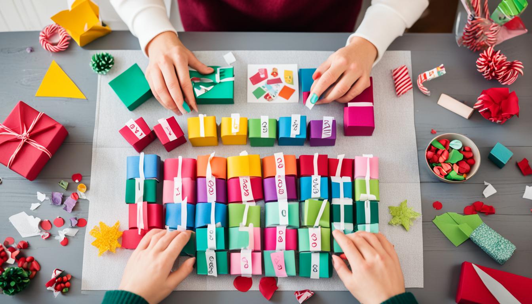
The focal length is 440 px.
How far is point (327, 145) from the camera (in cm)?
102.9
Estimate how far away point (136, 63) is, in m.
1.067
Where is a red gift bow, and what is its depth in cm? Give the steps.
Pixel: (498, 104)
Opposite edges: (475, 103), (519, 106)
Span in pixels = sqrt((519 - 475)^2 + (106 - 103)^2) = 44 px
Actual span: about 9.9 cm
Distance from the camera = focal length * actual span / span in pixels = 440 * 9.9 / 44 = 99.0 cm
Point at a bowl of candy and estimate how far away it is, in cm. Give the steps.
Pixel: (453, 157)
Opposite edges: (425, 149), (479, 166)
Span in pixels = sqrt((479 - 425)^2 + (166 - 149)^2) = 57 px
Actual span: about 12.4 cm
Distance from the camera = focal length * actual span / span in pixels = 440 * 12.4 / 57 = 95.7 cm
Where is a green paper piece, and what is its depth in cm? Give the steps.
Pixel: (457, 225)
Opposite edges: (434, 224), (479, 225)
Span in pixels = sqrt((479 - 434)^2 + (225 - 224)^2) = 45 px
Actual span: about 9.9 cm
Distance from the camera = focal length * actual span / span in pixels = 440 * 9.9 / 45 = 96.8 cm
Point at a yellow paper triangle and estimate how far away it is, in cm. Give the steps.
Pixel: (58, 84)
Opposite edges: (43, 78), (86, 97)
Span in pixels = sqrt((86 - 43)^2 + (97 - 78)^2) = 47 px
Actual span: about 11.2 cm
Distance from the camera = focal length * actual span / span in pixels = 440 * 11.2 / 47 = 104.9 cm
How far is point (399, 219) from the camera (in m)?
0.975
